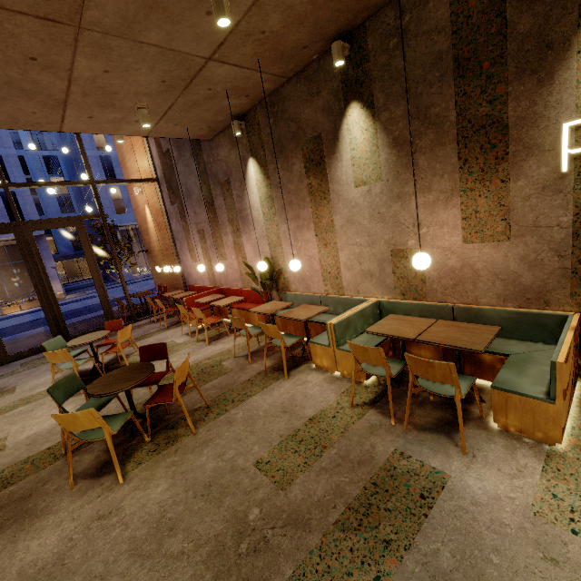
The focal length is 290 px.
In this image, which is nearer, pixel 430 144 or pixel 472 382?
pixel 472 382

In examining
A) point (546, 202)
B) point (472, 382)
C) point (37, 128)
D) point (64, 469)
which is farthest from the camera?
point (37, 128)

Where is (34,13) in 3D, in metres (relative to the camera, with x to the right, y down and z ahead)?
(-2.45, -2.65, 2.77)

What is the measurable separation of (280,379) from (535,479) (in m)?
3.00

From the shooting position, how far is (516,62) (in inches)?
113

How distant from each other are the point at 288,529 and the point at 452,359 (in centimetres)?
270

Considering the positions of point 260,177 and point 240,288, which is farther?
point 240,288

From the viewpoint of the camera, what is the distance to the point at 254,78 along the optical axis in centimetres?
469

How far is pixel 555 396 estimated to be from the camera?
2.39m

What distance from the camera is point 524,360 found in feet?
9.86

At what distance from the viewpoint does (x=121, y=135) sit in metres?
6.03

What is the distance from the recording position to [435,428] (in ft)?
9.57

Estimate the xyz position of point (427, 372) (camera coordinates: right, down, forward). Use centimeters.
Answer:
(126, 76, 268)

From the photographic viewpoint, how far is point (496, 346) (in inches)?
133

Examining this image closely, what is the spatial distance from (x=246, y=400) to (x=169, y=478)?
1317 mm

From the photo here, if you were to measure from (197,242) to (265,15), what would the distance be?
6.72 m

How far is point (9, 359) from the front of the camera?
7.91m

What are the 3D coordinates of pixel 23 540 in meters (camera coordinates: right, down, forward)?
(-2.33, 2.18, 2.53)

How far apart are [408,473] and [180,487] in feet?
6.95

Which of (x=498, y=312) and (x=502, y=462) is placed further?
(x=498, y=312)

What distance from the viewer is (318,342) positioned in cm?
441

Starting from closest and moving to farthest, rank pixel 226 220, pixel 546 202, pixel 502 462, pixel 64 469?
pixel 502 462 → pixel 546 202 → pixel 64 469 → pixel 226 220

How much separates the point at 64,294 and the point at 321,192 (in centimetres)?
3049
